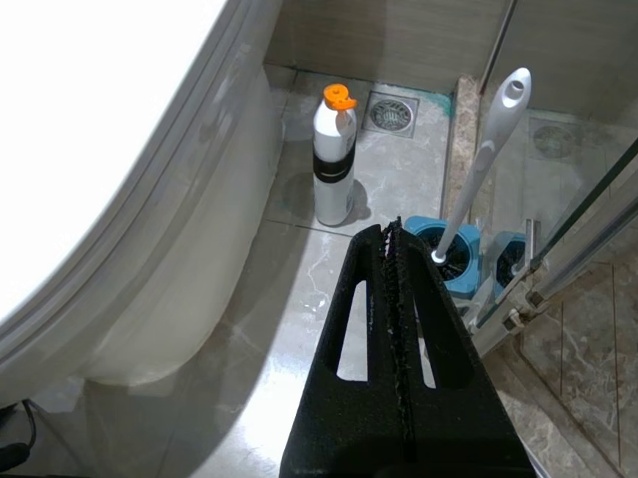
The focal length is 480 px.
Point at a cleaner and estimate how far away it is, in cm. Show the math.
Pixel: (334, 162)
Opposite edges: (312, 154), (354, 155)
Apparent size = √((354 - 312)² + (155 - 154)²) = 42 px
Actual size ≈ 5.6 cm
Depth = focal length · actual size / apparent size = 480 · 5.6 / 42 = 64.0 cm
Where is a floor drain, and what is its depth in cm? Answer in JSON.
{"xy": [390, 114], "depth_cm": 88.4}
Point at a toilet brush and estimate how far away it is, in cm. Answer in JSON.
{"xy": [487, 158], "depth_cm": 42.1}
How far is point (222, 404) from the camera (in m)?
0.661
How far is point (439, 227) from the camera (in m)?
0.605
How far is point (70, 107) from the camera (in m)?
0.368
